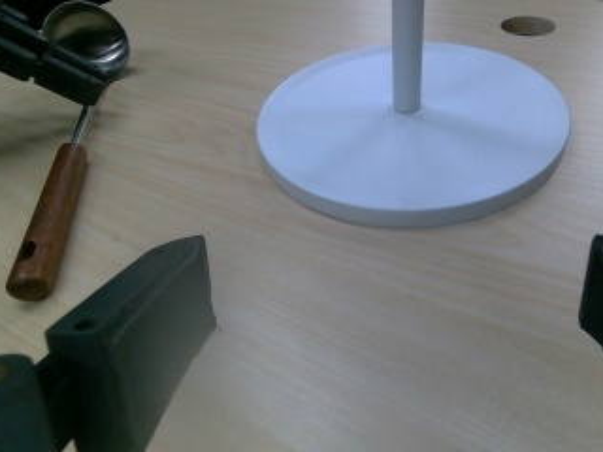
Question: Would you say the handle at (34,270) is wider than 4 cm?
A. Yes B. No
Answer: B

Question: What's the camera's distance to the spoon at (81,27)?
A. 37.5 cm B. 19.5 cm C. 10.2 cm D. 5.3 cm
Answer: A

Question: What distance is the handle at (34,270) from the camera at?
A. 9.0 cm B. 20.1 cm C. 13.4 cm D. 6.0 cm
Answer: B

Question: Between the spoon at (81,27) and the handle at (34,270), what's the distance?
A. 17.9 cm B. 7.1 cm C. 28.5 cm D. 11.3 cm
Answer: C

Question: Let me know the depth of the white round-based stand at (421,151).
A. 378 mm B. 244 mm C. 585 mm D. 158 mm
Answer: B

